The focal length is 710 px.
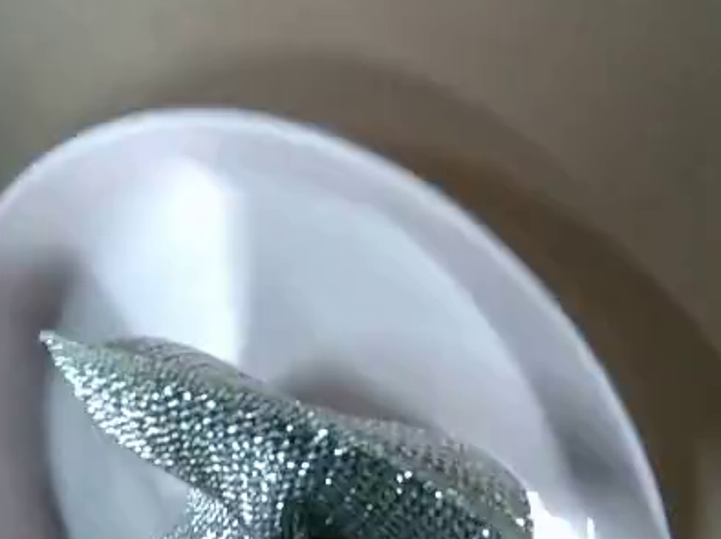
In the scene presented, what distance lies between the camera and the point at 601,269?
0.13 metres

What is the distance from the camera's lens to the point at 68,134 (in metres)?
0.18

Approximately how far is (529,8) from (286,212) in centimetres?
6.2

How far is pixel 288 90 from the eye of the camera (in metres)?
0.15

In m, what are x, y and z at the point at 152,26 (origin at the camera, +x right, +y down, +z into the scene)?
(-0.046, -0.054, 0.159)

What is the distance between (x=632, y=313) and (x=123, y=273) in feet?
0.39

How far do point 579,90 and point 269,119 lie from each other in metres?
0.06

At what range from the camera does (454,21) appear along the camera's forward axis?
0.425 ft

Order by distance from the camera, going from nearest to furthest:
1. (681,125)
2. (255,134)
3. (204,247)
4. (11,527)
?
(681,125), (255,134), (204,247), (11,527)

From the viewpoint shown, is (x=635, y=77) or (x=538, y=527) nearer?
(x=635, y=77)

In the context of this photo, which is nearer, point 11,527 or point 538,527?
point 538,527

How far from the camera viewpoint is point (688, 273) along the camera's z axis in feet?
0.40

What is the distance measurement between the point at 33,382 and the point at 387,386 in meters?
0.10

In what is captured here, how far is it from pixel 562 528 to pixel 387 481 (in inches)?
1.64

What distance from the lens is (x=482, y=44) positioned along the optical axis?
128 mm

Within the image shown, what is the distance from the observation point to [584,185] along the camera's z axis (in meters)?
0.13

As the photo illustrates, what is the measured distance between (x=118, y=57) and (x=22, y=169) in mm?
45

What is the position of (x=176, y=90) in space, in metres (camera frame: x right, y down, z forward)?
(-0.041, -0.040, 0.159)

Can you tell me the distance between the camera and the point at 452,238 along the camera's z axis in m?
0.13

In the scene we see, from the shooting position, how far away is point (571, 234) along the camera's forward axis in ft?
0.42

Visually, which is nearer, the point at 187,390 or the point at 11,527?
the point at 187,390

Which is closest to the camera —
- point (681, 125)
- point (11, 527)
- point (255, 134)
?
point (681, 125)

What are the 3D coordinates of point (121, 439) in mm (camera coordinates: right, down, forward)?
(-45, 32, 131)
